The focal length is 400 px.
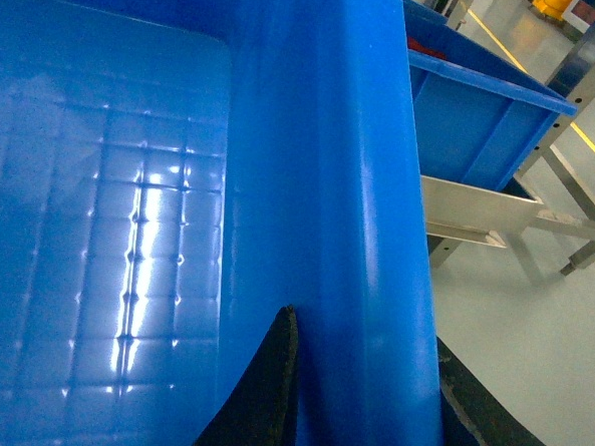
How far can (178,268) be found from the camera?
0.21m

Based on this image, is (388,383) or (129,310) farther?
(129,310)

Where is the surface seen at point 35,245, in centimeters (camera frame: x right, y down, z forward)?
(-12.8, 1.1, 20.0)

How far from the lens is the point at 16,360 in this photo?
0.18 metres

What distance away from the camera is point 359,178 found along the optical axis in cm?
7.7

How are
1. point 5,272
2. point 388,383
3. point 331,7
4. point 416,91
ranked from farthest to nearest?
point 416,91 > point 5,272 > point 331,7 > point 388,383

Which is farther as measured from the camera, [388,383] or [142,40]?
[142,40]

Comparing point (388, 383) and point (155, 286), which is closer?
point (388, 383)

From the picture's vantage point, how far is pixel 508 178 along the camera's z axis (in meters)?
0.63

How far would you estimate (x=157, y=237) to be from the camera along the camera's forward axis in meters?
0.22

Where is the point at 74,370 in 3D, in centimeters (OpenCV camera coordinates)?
(-10.2, 6.8, 18.6)

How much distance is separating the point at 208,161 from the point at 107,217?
6.2 cm

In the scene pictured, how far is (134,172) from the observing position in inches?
8.79

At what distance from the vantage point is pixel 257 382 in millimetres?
70

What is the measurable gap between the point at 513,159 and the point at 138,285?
0.59 meters

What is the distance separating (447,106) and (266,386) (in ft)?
1.75

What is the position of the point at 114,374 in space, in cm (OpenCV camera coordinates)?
(-8.5, 7.1, 18.9)

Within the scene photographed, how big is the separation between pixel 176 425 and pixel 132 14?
23.7cm

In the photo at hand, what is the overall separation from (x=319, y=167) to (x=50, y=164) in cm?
18.0

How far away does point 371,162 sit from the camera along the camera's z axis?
78 mm

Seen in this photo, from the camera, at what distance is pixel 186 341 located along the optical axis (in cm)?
20.3

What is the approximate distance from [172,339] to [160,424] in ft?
0.13

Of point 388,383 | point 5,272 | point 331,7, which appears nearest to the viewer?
point 388,383
